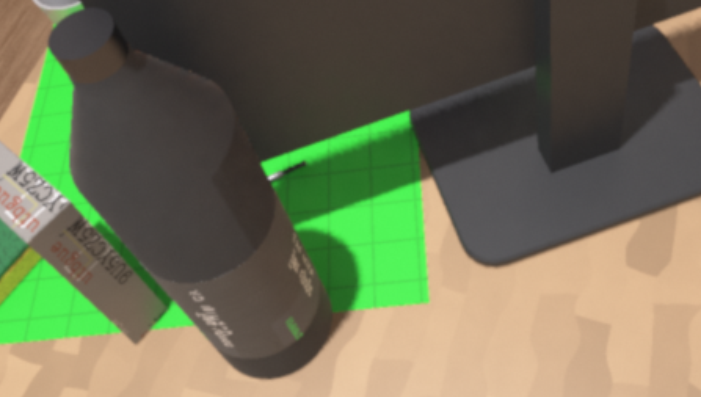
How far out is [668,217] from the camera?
602 millimetres

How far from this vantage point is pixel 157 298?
62.3 centimetres

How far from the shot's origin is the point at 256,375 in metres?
0.593

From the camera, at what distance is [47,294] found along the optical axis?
671mm

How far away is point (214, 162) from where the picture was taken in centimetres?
40.6

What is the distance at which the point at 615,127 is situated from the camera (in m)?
0.601

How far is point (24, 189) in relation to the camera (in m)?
0.520

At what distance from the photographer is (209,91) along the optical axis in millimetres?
417

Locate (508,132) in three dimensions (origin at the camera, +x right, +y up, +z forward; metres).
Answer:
(0.124, 0.052, 0.653)

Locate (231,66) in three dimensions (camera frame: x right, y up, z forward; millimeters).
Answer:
(-69, 77, 485)

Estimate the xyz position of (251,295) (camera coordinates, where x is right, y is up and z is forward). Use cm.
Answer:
(-5.8, -5.7, 49.5)

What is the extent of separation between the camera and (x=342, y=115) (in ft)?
1.796
